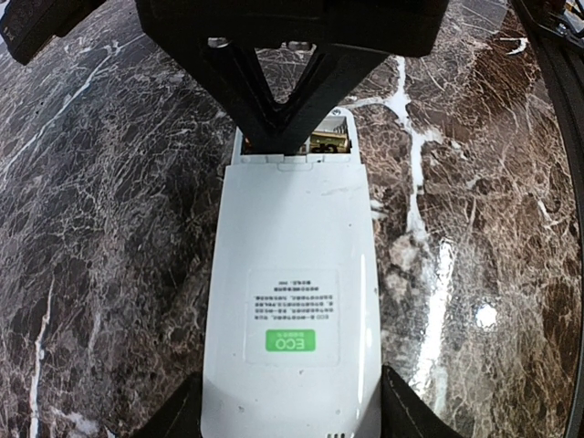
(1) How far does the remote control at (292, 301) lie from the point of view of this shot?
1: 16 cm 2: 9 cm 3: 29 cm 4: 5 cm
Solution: 2
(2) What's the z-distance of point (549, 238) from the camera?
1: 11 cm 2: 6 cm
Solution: 1
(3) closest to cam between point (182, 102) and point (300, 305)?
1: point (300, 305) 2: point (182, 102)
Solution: 1
